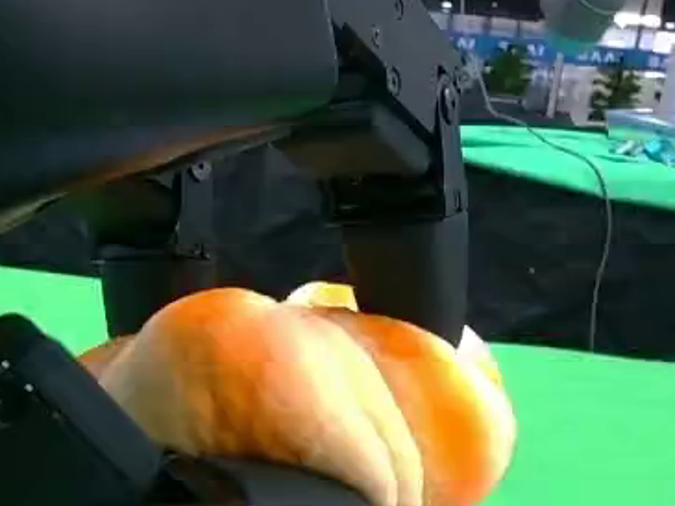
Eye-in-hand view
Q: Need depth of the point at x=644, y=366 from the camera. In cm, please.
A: 43.3
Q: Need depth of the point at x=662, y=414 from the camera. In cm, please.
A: 36.4
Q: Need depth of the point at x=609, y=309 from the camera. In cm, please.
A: 74.8
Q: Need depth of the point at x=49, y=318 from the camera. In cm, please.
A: 43.5
